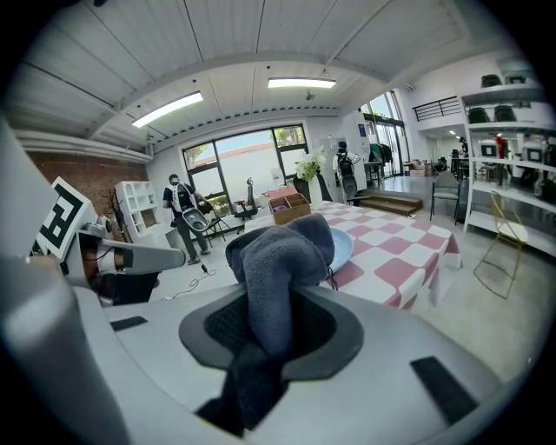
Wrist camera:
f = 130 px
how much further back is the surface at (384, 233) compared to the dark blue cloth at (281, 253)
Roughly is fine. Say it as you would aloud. twenty-five centimetres
